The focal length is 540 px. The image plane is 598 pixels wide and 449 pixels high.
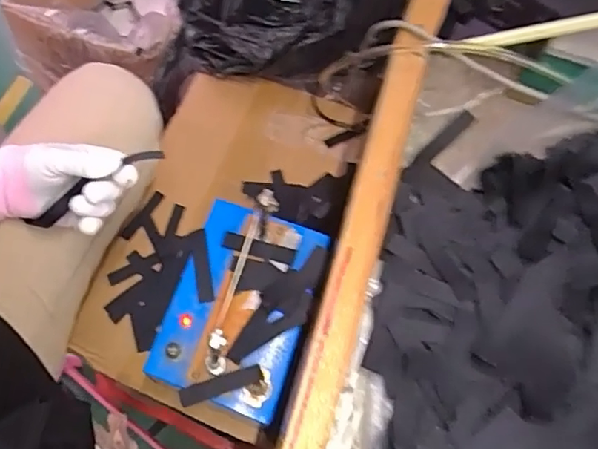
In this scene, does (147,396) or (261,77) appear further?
(261,77)

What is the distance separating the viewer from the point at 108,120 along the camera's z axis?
1.770 ft

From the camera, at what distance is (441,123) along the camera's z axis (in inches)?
20.14

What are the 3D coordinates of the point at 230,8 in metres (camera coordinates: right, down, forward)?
(-0.101, -0.315, 0.764)

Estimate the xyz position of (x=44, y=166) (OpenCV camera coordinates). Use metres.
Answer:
(-0.215, -0.049, 0.424)

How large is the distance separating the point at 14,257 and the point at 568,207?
0.475 meters

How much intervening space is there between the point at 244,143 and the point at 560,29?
35.4cm

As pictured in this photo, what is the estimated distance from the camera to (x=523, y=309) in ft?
1.438

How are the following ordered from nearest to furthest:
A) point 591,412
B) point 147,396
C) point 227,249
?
point 591,412 → point 227,249 → point 147,396

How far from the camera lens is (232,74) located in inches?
28.24

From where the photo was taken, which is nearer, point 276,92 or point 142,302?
point 142,302

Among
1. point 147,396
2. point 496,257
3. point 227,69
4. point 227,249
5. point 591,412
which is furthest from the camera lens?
point 227,69

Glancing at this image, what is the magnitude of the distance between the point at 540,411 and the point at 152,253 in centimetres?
40.3

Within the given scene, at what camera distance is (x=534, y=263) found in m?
0.450

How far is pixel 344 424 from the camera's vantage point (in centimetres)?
41.0

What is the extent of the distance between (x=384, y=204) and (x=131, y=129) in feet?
0.900

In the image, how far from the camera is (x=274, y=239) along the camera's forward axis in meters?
0.506

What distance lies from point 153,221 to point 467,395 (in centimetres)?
38.4

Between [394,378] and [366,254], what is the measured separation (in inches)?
3.55

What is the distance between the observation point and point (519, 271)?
450 millimetres

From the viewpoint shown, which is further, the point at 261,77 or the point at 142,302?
the point at 261,77

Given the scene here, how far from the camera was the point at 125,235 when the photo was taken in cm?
62.2

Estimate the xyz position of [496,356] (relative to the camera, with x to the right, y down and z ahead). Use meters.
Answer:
(0.132, 0.090, 0.422)
